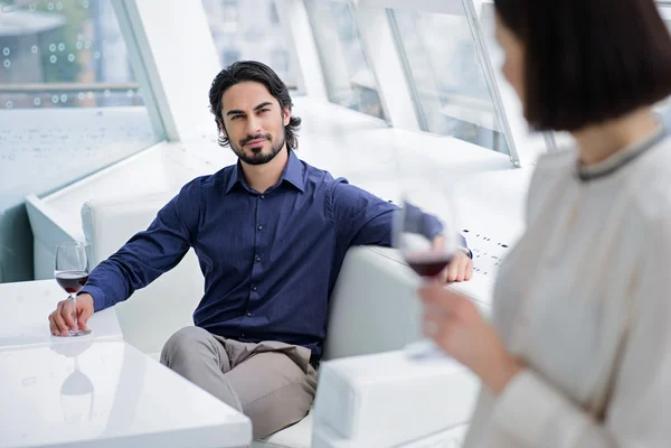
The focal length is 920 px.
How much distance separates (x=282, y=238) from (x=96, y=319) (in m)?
0.62

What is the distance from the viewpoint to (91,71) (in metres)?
5.86

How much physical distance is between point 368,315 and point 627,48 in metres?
1.72

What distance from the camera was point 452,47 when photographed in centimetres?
888

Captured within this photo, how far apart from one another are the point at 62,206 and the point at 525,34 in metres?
4.48

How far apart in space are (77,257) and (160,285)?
940 mm

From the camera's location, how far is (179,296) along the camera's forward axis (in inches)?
131

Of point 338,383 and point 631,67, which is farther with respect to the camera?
point 338,383

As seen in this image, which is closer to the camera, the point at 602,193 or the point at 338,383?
the point at 602,193

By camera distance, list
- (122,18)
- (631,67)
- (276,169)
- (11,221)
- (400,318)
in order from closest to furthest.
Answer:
(631,67), (400,318), (276,169), (11,221), (122,18)

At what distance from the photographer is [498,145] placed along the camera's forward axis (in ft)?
27.3

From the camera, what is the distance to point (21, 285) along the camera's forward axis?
2.88m

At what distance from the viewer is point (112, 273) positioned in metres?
2.78

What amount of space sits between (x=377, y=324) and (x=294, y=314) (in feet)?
0.98

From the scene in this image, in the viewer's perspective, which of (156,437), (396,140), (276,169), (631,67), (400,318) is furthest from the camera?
(396,140)

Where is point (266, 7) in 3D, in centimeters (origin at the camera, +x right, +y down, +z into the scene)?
(-87, -274, 1170)

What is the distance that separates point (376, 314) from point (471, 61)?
6390mm

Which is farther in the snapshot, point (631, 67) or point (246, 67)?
point (246, 67)

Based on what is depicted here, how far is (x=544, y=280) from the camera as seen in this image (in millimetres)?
1119

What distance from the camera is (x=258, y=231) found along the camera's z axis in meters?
2.88

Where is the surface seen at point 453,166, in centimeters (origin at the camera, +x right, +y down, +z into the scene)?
(93, -45, 729)

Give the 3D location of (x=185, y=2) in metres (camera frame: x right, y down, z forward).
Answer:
(-1.22, -1.79, 7.48)

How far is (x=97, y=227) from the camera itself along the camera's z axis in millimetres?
3305
